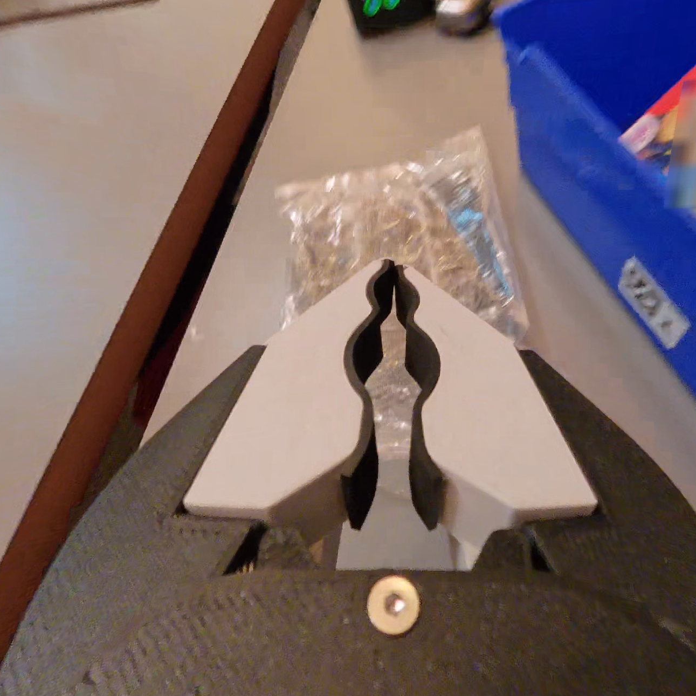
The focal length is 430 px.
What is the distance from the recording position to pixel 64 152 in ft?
1.307

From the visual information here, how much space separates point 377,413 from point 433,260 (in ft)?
0.318

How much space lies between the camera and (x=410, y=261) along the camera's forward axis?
26.2 centimetres

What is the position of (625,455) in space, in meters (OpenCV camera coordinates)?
(0.047, 0.018, 0.069)

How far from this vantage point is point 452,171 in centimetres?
27.9

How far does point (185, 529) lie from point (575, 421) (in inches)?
2.57

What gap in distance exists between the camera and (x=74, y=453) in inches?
10.99

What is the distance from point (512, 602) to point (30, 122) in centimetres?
55.7

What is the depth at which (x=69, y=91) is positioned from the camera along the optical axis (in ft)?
1.444

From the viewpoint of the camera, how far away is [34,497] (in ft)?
0.866

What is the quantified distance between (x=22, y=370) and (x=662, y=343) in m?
0.371

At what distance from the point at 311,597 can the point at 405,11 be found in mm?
447

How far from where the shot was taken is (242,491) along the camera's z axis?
0.234 feet

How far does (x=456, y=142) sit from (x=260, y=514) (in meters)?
0.298

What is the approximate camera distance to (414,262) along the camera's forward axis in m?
0.260

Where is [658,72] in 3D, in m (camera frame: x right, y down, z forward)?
(0.190, -0.168, 0.227)

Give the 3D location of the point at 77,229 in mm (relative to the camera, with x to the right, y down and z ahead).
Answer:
(-196, -91, 347)

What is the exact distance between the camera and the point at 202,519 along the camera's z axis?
2.72 inches
